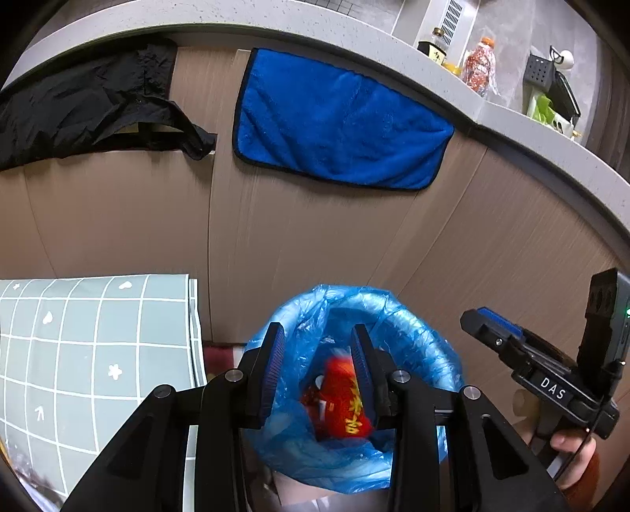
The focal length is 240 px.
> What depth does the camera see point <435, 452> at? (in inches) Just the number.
1.7
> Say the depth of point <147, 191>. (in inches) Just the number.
11.8
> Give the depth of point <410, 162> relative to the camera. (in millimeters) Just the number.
358
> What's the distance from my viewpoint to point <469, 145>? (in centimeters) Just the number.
34.4
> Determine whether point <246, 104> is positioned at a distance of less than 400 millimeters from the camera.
yes
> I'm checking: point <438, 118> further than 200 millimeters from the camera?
yes
